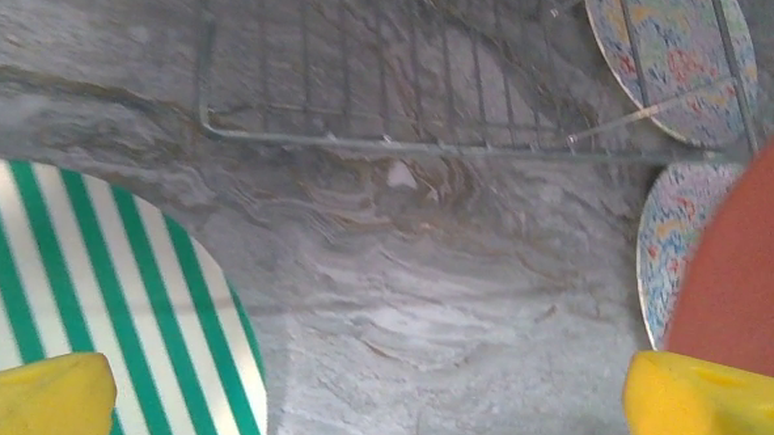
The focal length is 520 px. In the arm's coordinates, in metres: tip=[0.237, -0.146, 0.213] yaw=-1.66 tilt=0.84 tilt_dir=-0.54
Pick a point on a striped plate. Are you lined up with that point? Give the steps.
Striped plate: at (56, 262)
Going straight down, the gripper lands at: (201, 353)
Gap right in the image ≈ -0.072 m
Gap up in the image ≈ 0.043 m
Image right, in the arm's axes = (cos(yaw), sin(yaw)) = (cos(-1.66), sin(-1.66)) = (-0.089, -0.996)
Image up, in the arm's axes = (-sin(yaw), cos(yaw)) = (0.996, -0.089)
Move = gap right · image right + gap up · image up = -0.072 · (-0.089, -0.996) + 0.043 · (0.996, -0.089) = (0.049, 0.068) m
Goal = tip + move = (0.237, -0.146) + (0.049, 0.068) = (0.286, -0.078) m
Length of the move = √(0.049² + 0.068²) = 0.084 m
Lined up (within 0.02 m)? 0.084 ≥ 0.02, so no
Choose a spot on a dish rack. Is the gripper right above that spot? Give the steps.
Dish rack: at (388, 13)
Going straight down, the gripper lands at: (201, 353)
Gap right in the image ≈ 0.109 m
Gap up in the image ≈ 0.232 m
Image right, in the arm's axes = (cos(yaw), sin(yaw)) = (cos(-1.66), sin(-1.66)) = (-0.089, -0.996)
Image up, in the arm's axes = (-sin(yaw), cos(yaw)) = (0.996, -0.089)
Move = gap right · image right + gap up · image up = 0.109 · (-0.089, -0.996) + 0.232 · (0.996, -0.089) = (0.221, -0.129) m
Goal = tip + move = (0.237, -0.146) + (0.221, -0.129) = (0.458, -0.275) m
Length of the move = √(0.221² + (-0.129)²) = 0.256 m
Lined up (within 0.02 m)? 0.256 ≥ 0.02, so no
